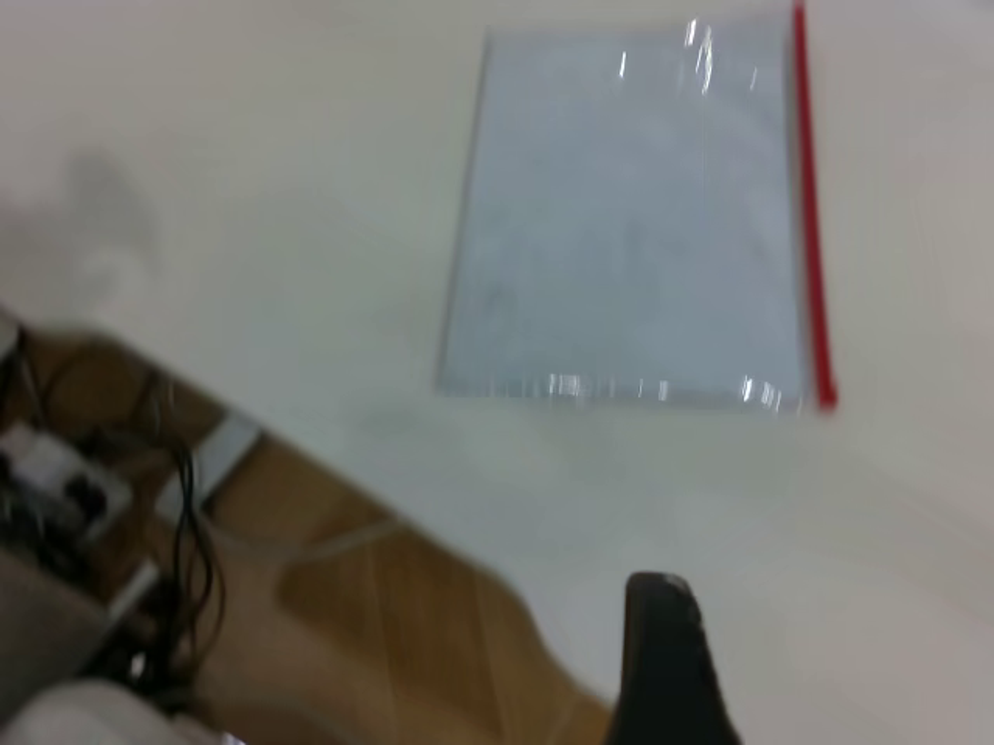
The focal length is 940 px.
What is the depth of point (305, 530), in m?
1.43
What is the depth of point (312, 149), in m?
0.67
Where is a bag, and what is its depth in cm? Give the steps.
Pixel: (629, 218)
Endpoints: (457, 234), (813, 204)
Span in the image = sqrt((813 - 457)^2 + (234 - 204)^2) = 357 px
True span ≈ 22.9 cm
Distance from the camera = focal length * true span / span in the image = 940 * 22.9 / 357 = 60.3 cm
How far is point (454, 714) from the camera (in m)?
1.29
